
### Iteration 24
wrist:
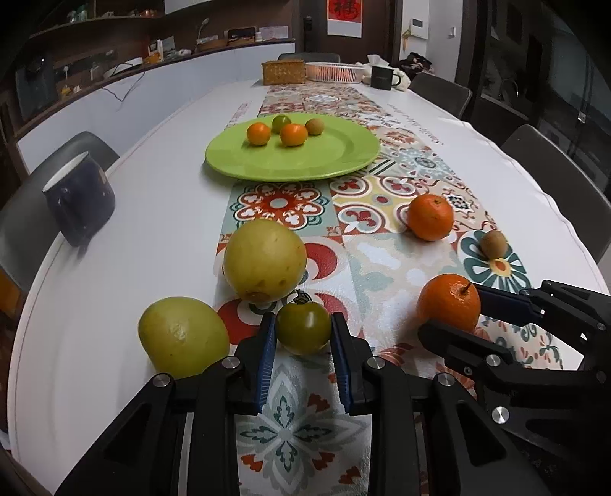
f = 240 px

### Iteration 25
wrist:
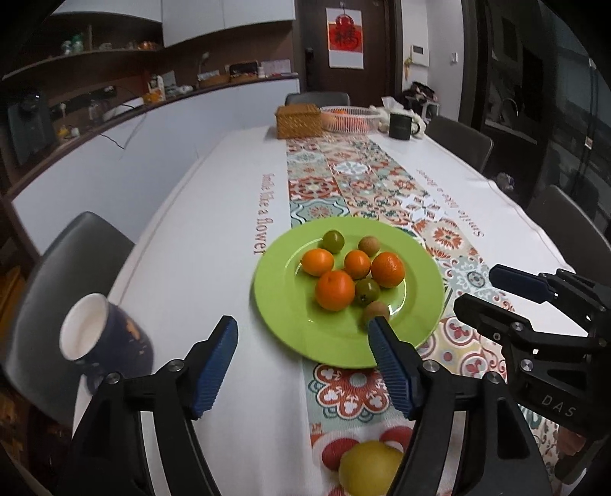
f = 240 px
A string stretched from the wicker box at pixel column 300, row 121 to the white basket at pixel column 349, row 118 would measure 17.7 cm.
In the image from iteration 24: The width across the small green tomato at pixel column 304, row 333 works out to 2.9 cm.
